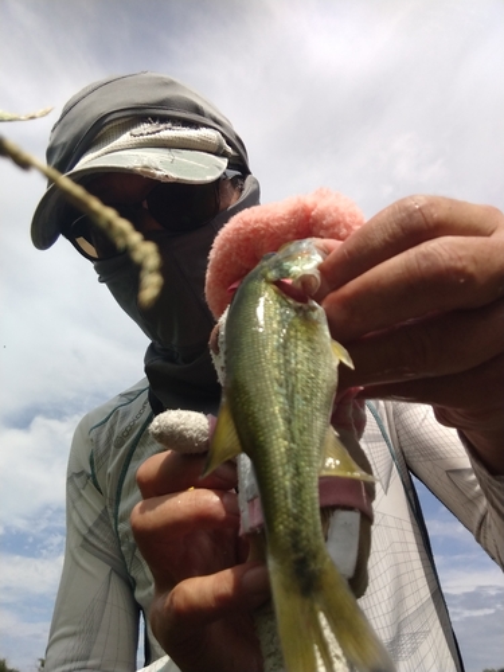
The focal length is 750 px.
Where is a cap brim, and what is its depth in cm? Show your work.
Location: (129, 164)
Endpoints: (34, 214), (223, 156)
Size in the image = sqrt((223 - 34)^2 + (214 - 156)^2) = 198 px
Actual size: about 16.3 cm
Distance from the camera = focal length * actual size / size in the image = 750 * 16.3 / 198 = 61.7 cm
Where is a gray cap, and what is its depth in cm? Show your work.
Location: (136, 140)
Endpoints: (50, 164), (222, 116)
Size in the image = sqrt((222 - 50)^2 + (164 - 116)^2) = 179 px
Actual size: about 16.0 cm
Distance from the camera = focal length * actual size / size in the image = 750 * 16.0 / 179 = 67.0 cm
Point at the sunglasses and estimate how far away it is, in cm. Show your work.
Location: (160, 208)
Endpoints: (71, 243), (242, 183)
Size in the image = sqrt((242 - 71)^2 + (243 - 183)^2) = 181 px
Actual size: about 15.1 cm
Distance from the camera = focal length * actual size / size in the image = 750 * 15.1 / 181 = 62.6 cm
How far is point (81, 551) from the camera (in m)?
0.671
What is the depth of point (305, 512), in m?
0.329
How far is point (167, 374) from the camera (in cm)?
63.2
